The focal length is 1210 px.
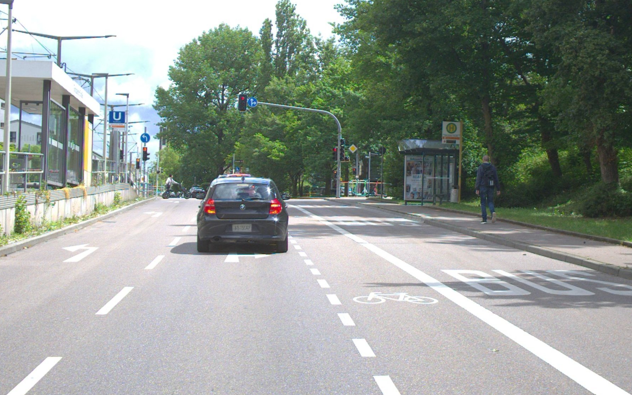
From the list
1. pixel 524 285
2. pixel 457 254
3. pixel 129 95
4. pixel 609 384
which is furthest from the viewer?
pixel 129 95

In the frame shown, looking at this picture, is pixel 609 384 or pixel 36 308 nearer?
pixel 609 384

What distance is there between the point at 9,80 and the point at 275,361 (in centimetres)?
2180

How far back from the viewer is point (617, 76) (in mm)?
32332

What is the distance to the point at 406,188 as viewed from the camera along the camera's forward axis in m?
65.4

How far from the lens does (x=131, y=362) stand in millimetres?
9683

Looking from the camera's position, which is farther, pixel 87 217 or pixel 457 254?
pixel 87 217

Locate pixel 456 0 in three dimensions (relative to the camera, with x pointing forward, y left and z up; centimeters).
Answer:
(4543, -526, 733)

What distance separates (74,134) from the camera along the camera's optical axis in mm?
33351

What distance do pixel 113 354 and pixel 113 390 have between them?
161 cm

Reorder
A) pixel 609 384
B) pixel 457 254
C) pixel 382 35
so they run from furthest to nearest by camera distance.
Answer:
pixel 382 35 → pixel 457 254 → pixel 609 384

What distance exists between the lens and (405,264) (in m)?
20.2

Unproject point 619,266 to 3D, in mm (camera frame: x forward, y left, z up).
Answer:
(18922, -4740, -1062)

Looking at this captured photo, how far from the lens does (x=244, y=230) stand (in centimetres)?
2170

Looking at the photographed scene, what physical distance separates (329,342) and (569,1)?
24.0 m

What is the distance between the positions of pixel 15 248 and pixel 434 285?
8.73m

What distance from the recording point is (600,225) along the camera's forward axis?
103ft

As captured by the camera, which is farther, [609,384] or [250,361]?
[250,361]

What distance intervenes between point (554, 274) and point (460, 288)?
3.13 meters

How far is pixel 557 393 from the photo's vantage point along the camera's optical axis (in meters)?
8.49

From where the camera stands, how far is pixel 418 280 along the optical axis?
17.4m

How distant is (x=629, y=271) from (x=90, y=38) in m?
58.8

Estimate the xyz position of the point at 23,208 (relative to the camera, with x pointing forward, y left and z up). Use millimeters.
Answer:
(25227, 6086, -223)
